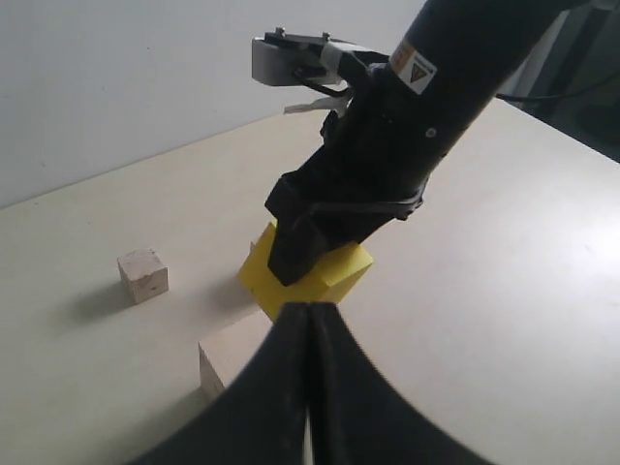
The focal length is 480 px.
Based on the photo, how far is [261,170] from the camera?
0.72m

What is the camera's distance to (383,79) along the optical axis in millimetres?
270

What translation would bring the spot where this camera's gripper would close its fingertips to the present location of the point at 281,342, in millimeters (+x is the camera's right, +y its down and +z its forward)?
(-7, -6, -26)

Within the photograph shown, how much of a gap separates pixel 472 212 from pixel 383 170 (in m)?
0.47

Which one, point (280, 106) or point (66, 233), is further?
point (280, 106)

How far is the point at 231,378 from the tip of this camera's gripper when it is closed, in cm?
30.0

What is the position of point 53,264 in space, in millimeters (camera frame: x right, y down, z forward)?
(-291, 62, 551)

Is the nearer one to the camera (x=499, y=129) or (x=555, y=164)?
(x=555, y=164)

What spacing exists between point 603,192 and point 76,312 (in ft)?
2.56

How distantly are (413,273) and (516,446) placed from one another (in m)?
0.21

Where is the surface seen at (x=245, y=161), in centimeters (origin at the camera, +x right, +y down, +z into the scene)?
(-9.6, -7.6, 73.1)

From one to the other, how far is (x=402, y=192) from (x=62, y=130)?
18.92 inches

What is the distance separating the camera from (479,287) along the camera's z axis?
599mm

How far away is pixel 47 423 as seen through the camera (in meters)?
0.43

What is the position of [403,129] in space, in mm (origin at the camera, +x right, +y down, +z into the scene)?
(54, -46, 269)

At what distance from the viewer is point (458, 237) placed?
26.02 inches

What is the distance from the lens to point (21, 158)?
0.58 m

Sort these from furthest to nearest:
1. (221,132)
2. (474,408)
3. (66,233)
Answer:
(221,132), (66,233), (474,408)

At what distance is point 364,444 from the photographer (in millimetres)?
63

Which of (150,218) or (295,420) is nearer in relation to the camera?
(295,420)

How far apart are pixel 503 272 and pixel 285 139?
386 mm

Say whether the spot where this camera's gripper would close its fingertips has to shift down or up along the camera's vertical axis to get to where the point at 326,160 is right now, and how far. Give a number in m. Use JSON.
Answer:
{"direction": "up", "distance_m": 0.063}

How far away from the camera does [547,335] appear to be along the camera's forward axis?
21.97 inches

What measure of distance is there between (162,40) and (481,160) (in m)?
0.53

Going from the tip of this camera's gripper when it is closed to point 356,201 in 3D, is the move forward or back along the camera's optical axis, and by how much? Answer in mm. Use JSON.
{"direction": "forward", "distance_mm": 170}

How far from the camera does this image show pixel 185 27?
626 millimetres

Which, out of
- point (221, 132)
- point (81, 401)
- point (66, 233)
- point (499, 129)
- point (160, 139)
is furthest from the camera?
point (499, 129)
